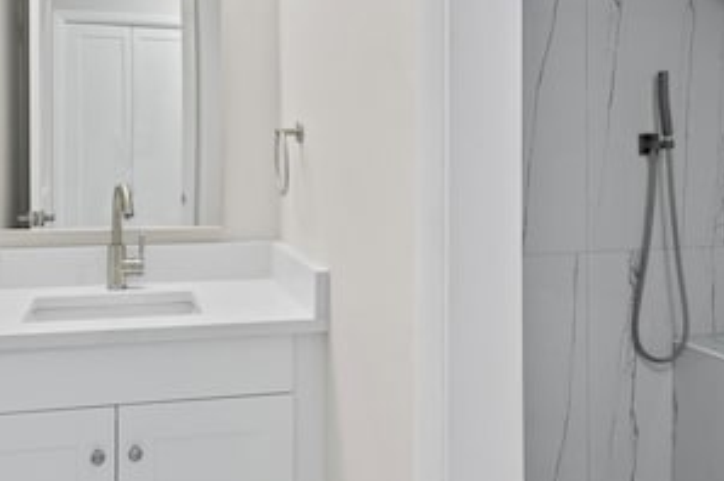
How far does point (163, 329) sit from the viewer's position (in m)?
1.86

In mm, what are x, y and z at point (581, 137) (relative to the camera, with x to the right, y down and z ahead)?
(752, -371, 2798)

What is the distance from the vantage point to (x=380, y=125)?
1.55m

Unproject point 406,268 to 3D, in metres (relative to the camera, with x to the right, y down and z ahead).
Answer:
(0.07, 0.04, 1.44)

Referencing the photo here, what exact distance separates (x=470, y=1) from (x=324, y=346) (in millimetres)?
1055

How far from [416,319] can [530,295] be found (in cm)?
152

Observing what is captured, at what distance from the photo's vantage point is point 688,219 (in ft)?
9.59

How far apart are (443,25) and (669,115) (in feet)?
6.01

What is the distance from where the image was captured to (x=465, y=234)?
1.26 meters

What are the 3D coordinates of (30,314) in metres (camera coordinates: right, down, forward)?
(-0.93, 0.21, 2.13)

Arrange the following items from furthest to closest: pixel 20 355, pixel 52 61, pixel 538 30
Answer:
pixel 538 30 → pixel 52 61 → pixel 20 355

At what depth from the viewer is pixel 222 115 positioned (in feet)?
8.07

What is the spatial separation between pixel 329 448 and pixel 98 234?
0.99m

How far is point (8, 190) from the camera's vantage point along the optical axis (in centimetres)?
229

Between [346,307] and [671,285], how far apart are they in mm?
1567

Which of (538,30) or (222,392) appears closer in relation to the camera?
(222,392)

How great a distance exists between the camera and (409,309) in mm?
1438

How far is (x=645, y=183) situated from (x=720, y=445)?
881 millimetres

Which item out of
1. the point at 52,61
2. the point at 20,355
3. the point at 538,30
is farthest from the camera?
the point at 538,30

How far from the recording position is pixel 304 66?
2142 millimetres

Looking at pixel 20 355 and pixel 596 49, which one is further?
pixel 596 49

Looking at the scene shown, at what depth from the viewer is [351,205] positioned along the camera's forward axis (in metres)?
1.76

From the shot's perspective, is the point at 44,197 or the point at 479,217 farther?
the point at 44,197
